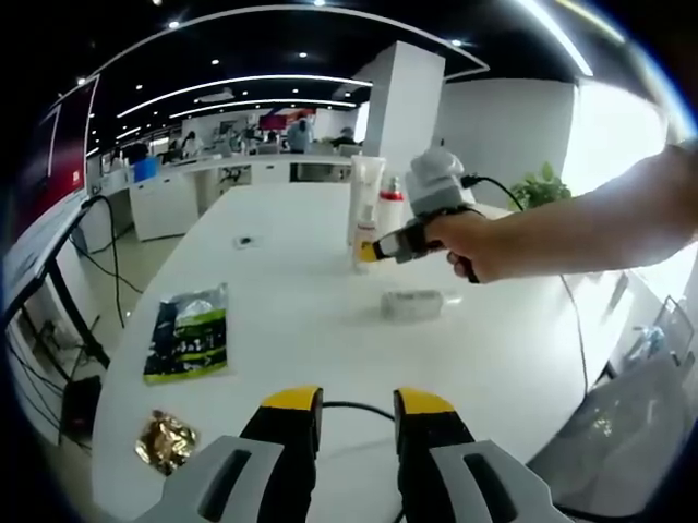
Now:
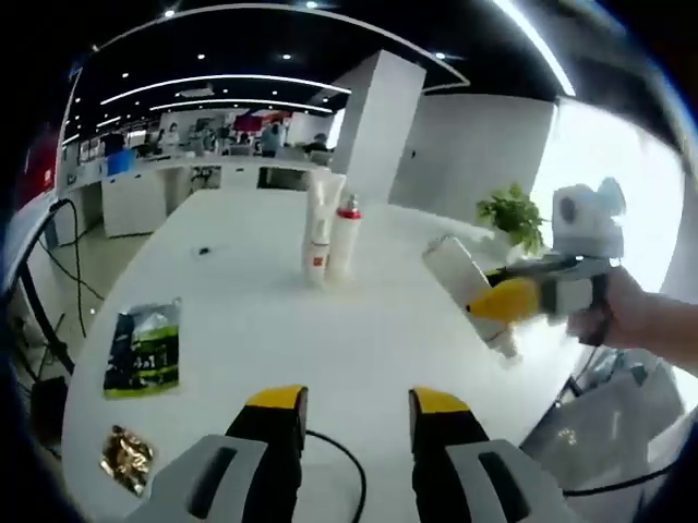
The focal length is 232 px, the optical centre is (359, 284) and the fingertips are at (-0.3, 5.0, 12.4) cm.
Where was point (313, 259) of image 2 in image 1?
[360, 243]
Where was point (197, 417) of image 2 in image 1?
[245, 398]
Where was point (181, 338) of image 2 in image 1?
[229, 321]
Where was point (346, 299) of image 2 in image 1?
[391, 282]
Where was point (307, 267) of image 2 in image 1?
[353, 252]
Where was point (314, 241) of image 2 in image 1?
[361, 225]
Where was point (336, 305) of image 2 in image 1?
[382, 289]
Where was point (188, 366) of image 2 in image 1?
[235, 349]
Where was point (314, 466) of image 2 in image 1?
[361, 446]
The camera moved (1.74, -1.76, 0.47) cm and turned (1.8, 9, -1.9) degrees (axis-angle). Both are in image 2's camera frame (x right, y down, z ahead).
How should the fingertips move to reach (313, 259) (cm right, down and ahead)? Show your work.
Match in image 1: (360, 243)
Lens distortion: small
Corrected for the turn = (360, 243) rotated by (-1.8, -9, 1.9) degrees = (325, 250)
Parallax in x = 325 − 313 = 12 px
Pixels from centre = 325 − 359 = -34 px
Depth = (focal length × move right − pixels from centre × move ahead) ÷ parallax = (232 × 1.74 − (-34) × 0.47) ÷ 12 = (403.68 − (-15.98)) ÷ 12 = 419.66 ÷ 12 = 35.0 cm
Right of the camera ≈ -7.1 cm
Down from the camera ≈ -3.8 cm
Offset = (right, down, depth) − fingertips = (-7.1, -3.8, 35.0) − (-0.3, 5.0, 12.4) = (-6.8, -8.8, 22.6) cm
Between the fingers? no
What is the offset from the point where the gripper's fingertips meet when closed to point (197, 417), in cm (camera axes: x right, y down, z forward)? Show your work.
Match in image 1: (245, 398)
Lens distortion: too large to triangulate
Depth by eye ≈ 15.4 cm
Right of the camera ≈ -15.6 cm
Down from the camera ≈ 12.8 cm
Offset = (right, down, depth) − fingertips = (-15.6, 12.8, 15.4) − (-0.3, 5.0, 12.4) = (-15.3, 7.8, 3.0) cm
Between the fingers? no
